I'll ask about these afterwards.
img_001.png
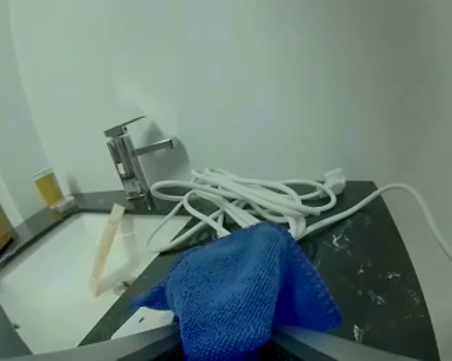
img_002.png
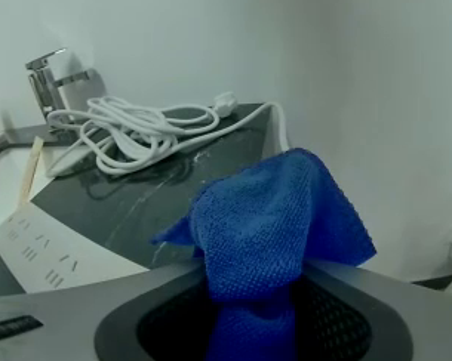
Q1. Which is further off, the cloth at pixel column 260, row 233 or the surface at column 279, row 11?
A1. The surface at column 279, row 11.

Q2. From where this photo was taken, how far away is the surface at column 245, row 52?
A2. ~38.3cm.

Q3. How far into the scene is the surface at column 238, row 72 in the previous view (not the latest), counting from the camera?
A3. ~42.0cm.

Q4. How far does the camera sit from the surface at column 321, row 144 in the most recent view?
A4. ~45.9cm.

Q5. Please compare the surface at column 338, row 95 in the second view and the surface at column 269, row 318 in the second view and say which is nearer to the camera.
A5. The surface at column 269, row 318 in the second view.

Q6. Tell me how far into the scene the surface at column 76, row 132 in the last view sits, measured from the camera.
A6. ~51.8cm.

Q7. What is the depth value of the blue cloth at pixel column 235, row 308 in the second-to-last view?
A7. ~7.5cm.

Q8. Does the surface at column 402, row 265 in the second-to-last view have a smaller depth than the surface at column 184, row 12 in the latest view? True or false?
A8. True.

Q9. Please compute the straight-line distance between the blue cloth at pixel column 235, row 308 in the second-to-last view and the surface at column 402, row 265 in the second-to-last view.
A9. ~20.0cm.

